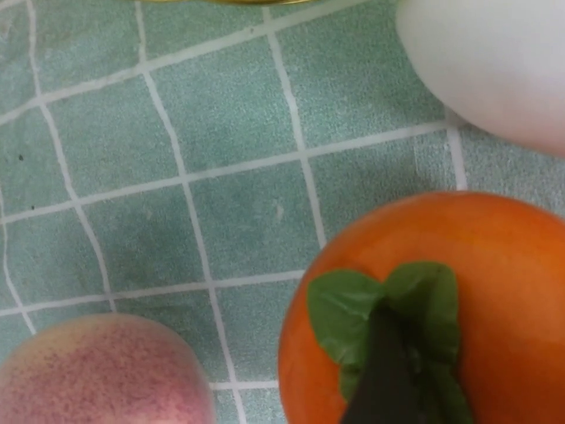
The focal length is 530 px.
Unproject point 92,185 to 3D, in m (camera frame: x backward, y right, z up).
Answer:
(-0.199, -0.069, 0.010)

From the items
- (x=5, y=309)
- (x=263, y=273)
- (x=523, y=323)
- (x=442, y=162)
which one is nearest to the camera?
(x=523, y=323)

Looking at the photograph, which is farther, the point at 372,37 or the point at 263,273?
the point at 263,273

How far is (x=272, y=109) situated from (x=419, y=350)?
9.0 cm

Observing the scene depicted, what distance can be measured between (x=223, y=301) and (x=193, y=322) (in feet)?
0.052

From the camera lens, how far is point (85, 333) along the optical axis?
0.166 m

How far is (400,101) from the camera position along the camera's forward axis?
0.479 ft

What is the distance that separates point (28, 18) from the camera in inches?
7.70

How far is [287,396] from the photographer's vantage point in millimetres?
120

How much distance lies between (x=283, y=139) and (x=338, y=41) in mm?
33

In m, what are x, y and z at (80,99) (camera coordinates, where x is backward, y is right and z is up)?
(-0.193, -0.070, 0.039)

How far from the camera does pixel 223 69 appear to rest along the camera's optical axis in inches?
6.53

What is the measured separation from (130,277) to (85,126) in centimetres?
5.6

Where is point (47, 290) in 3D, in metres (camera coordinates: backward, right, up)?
(-0.221, -0.094, -0.032)

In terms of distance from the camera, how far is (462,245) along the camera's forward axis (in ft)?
0.328

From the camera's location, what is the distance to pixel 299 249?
0.169 m

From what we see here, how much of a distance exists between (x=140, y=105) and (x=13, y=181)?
70 mm

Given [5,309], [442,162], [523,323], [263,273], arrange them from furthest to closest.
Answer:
1. [5,309]
2. [263,273]
3. [442,162]
4. [523,323]

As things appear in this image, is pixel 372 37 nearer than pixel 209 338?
Yes

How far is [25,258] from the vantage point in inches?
8.77

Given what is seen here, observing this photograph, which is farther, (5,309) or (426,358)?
(5,309)

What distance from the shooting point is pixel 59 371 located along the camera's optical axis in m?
0.152

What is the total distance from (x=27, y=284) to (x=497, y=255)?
0.636 feet
